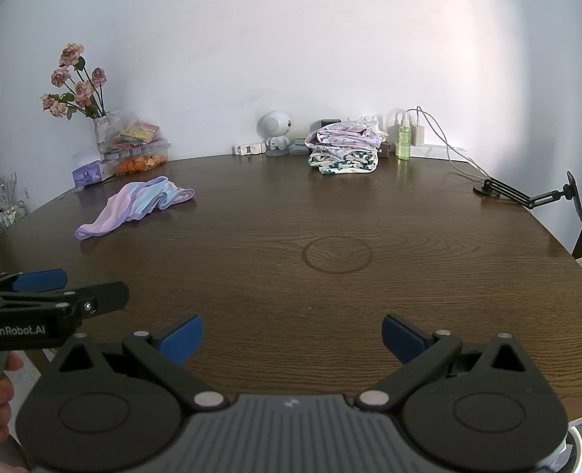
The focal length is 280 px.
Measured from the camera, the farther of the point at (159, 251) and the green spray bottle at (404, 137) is the green spray bottle at (404, 137).
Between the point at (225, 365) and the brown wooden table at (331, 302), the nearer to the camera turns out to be the point at (225, 365).
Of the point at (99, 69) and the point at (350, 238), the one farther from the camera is the point at (99, 69).
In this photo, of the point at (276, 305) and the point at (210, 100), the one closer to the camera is the point at (276, 305).
